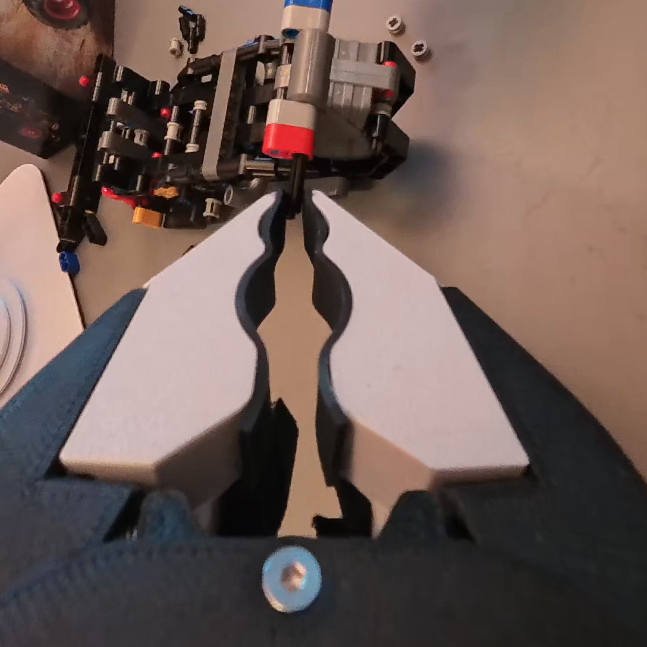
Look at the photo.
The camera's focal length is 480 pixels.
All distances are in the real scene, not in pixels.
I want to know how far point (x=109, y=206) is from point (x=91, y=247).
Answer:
about 2.8 cm
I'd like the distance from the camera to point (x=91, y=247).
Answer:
about 29.2 cm
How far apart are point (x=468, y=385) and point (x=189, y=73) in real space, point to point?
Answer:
about 18.0 cm
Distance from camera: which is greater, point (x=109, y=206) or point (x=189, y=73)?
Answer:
point (x=109, y=206)
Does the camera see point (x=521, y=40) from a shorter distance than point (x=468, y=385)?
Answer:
no
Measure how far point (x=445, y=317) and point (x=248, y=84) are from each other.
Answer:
about 13.8 cm
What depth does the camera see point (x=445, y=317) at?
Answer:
about 9.0 cm
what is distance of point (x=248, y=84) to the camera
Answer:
about 17.6 cm
